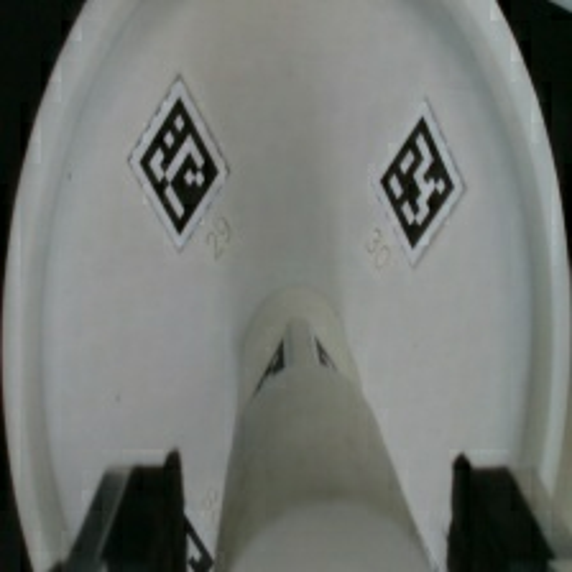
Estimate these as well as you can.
depth reading for the point at 203,54:
0.14 metres
the point at 532,208 depth:
0.15 metres
the point at 93,317 camera depth:
0.15 metres
viewer distance to the point at 374,225:
0.15 metres
point-to-point distance the point at 532,208–the point at 473,435:
0.05 metres
